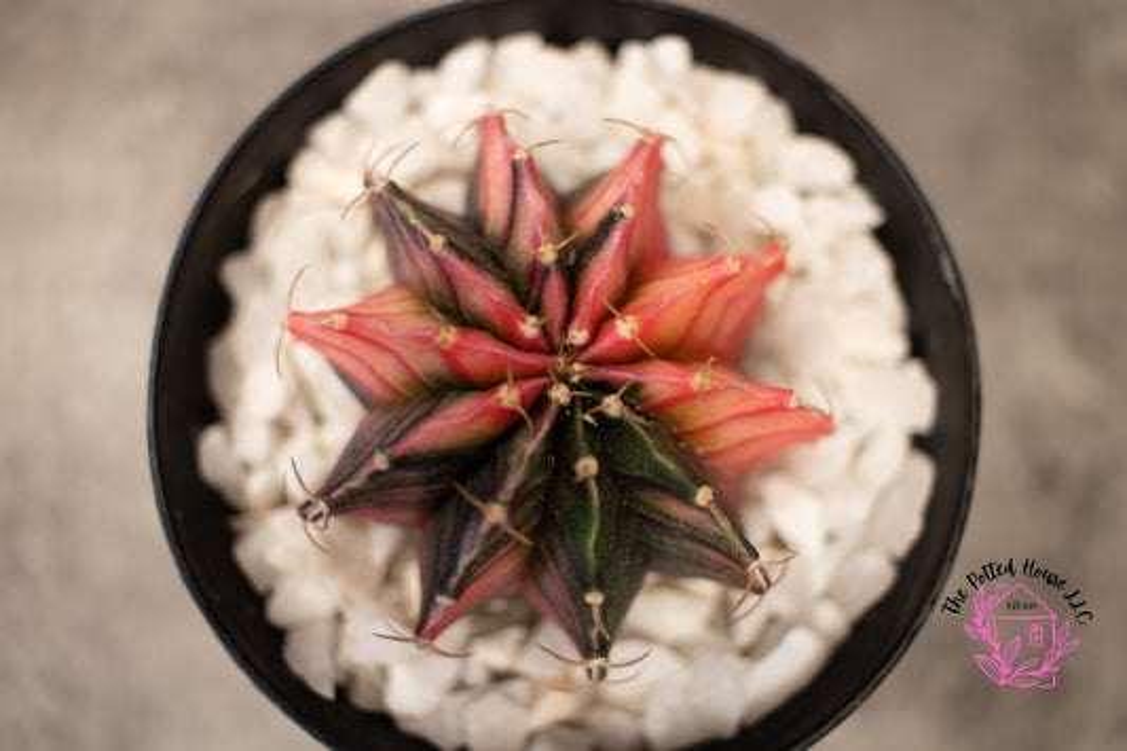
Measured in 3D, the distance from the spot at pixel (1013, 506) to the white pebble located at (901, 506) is 3.3 cm.
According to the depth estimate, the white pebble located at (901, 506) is 13.4 cm from the camera.
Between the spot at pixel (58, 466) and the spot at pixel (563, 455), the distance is 7.4 cm.
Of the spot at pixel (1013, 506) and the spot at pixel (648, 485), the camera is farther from the spot at pixel (1013, 506).
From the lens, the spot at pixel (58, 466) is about 16.0 cm away.
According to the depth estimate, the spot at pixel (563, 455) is 11.4 cm from the camera.
